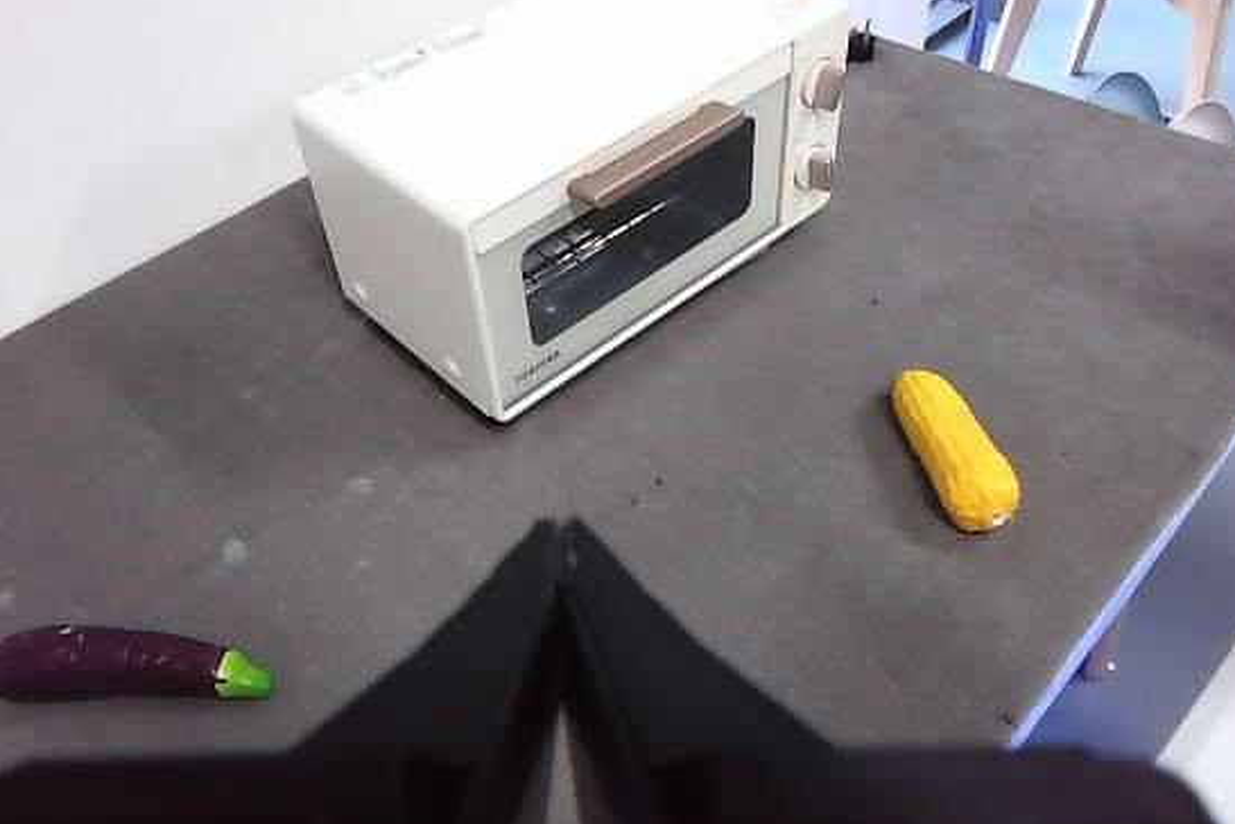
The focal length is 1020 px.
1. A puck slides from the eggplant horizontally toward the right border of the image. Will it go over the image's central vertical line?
yes
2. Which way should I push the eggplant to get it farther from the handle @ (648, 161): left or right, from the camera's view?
left
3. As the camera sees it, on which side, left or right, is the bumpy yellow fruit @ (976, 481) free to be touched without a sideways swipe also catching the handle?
right
